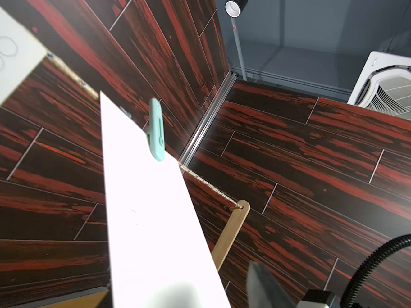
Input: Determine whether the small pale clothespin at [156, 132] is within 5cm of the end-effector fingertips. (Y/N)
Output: N.
